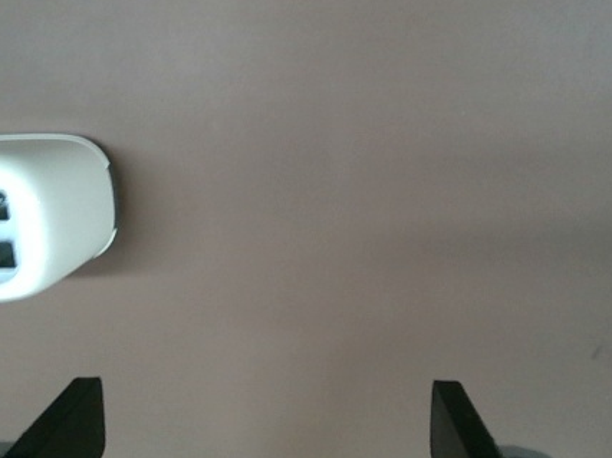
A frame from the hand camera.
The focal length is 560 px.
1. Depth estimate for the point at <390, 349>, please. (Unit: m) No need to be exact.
approximately 0.64 m
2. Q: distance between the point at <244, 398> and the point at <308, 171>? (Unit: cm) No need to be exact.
approximately 28 cm
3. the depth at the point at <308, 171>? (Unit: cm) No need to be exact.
approximately 59 cm
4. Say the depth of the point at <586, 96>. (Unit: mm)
approximately 570 mm
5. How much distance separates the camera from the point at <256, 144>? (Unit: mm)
approximately 589 mm
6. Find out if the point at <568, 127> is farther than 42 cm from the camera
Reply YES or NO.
YES
